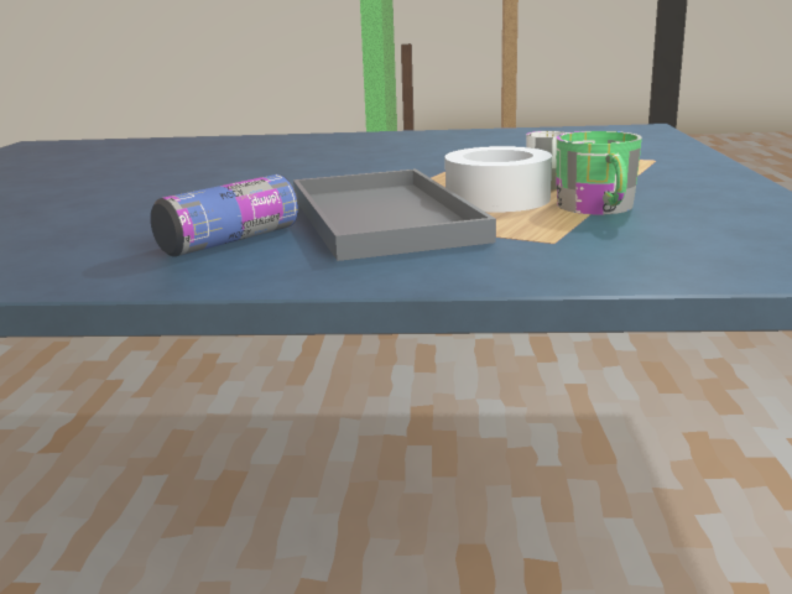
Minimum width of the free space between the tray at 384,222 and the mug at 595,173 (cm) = 11
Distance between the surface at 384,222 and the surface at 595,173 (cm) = 21
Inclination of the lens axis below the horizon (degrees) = 20
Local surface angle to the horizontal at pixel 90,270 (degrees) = 0
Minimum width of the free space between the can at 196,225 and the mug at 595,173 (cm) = 27
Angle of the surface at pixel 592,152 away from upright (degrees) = 1
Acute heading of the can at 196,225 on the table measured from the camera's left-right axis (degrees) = 45
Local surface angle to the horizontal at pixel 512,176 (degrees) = 90
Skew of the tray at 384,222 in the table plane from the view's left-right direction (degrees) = 75
